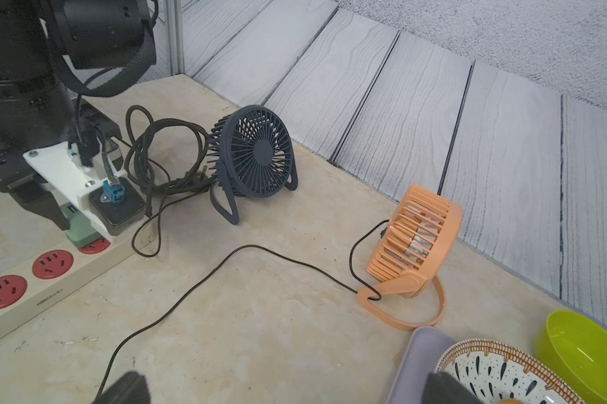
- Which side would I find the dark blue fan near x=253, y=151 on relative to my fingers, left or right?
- Left
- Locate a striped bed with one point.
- No striped bed in view
